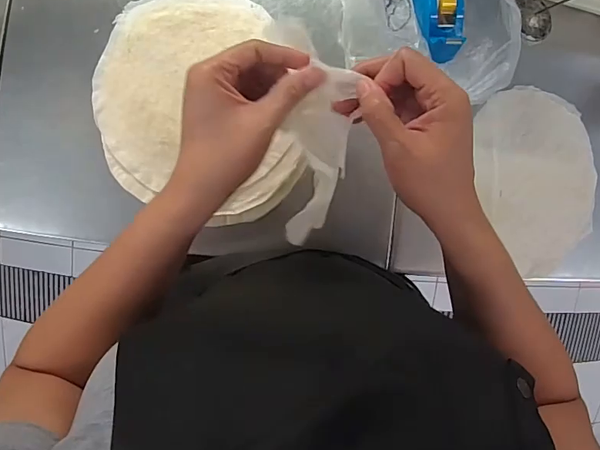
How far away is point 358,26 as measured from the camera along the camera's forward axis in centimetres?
52.5

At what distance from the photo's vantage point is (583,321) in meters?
1.725

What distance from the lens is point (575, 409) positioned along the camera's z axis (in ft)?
1.113

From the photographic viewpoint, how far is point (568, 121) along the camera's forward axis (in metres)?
0.582

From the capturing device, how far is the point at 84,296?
331mm

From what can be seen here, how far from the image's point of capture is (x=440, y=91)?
29.2cm

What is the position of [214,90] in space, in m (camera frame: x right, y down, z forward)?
(-0.057, -0.090, 0.306)

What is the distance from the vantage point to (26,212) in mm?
572

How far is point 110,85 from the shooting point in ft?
1.709

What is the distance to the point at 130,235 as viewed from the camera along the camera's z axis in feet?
1.078

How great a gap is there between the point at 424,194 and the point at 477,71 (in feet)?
1.022

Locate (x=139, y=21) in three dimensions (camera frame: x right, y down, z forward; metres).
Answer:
(-0.190, -0.245, 0.511)

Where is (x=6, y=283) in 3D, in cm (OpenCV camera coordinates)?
(-104.9, 22.8, 146.9)

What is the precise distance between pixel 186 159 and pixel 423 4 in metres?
0.383
